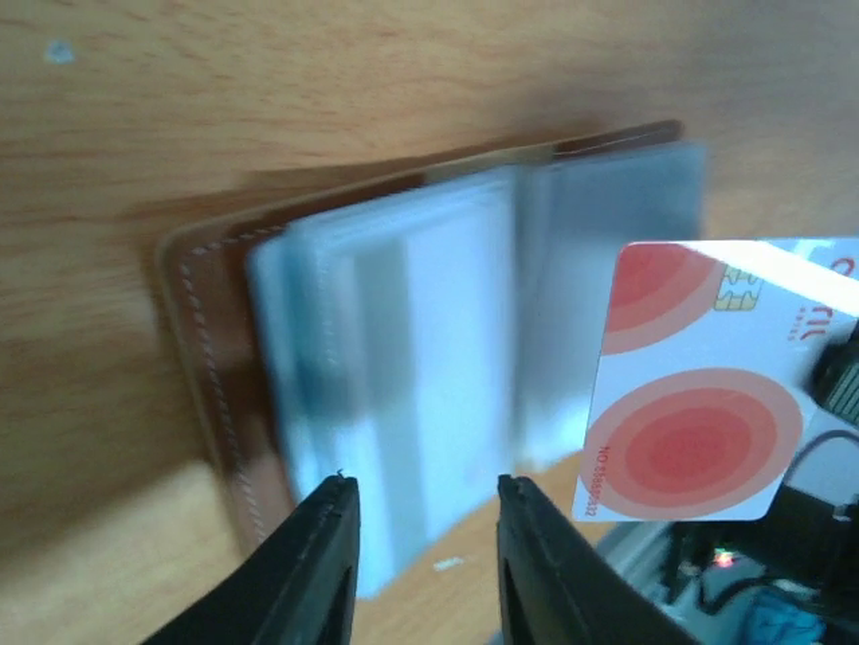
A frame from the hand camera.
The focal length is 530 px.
> does the tool need to go right to center on the red-circle card at (691, 403)
Yes.
> The red-circle card at (691, 403) — how far ahead of the fingertips along the approach axis?
3.3 centimetres.
